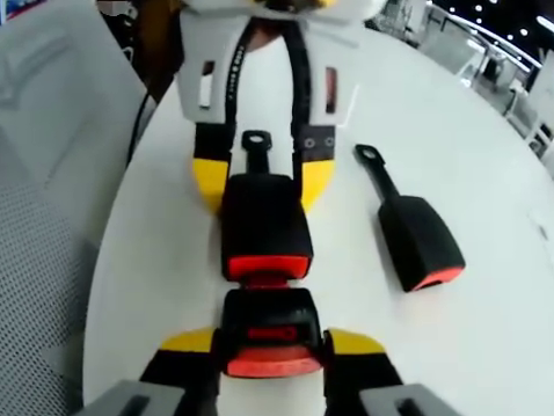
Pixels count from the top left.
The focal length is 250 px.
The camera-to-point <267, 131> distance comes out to 9.3 inches.
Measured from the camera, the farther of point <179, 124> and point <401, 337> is point <179, 124>.
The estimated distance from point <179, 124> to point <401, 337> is 10.7 inches.
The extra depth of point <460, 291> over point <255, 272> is 0.9 inches.
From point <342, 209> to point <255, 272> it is 3.6 inches.
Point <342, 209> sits 7.3 inches from the camera.
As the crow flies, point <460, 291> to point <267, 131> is 9.1 inches.
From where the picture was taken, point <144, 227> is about 6.0 inches away.
